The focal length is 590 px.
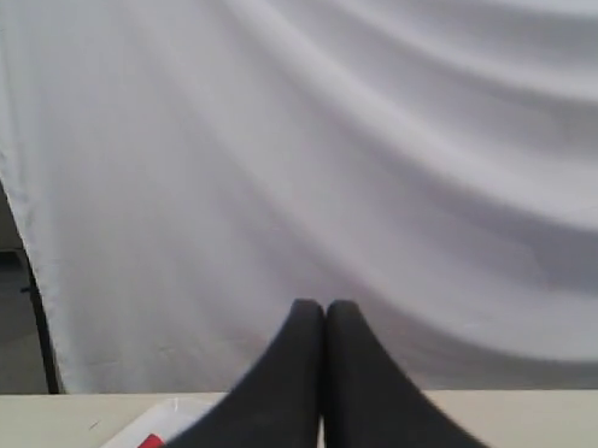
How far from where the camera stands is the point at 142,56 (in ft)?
3.95

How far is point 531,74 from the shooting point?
1.10 metres

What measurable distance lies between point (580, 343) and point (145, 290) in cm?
96.7

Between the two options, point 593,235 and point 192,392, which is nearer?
point 593,235

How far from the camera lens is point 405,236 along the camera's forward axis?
1241 mm

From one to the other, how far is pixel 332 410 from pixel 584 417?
27.00 inches

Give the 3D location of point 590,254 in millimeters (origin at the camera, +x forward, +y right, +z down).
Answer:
(1197, 585, 61)

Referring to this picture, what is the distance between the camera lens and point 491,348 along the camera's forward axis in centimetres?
127.5

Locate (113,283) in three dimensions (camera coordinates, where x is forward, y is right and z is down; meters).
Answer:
(1.435, -0.440, 0.141)

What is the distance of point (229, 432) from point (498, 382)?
4.367ft

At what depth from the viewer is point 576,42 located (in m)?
1.07

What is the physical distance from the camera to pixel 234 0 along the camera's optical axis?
3.714 feet

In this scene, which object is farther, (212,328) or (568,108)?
(212,328)

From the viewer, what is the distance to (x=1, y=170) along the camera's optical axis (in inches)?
53.34

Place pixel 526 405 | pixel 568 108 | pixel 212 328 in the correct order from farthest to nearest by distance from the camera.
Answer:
pixel 212 328 → pixel 568 108 → pixel 526 405

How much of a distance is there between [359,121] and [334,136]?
2.45 inches

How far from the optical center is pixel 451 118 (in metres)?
1.15

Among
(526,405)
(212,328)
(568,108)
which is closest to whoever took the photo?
(526,405)

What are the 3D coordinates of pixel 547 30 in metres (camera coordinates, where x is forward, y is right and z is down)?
(1.067, 0.454, -0.353)

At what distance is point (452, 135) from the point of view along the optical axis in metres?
1.16

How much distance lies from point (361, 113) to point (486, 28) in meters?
0.28

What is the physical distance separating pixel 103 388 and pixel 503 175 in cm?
108.6
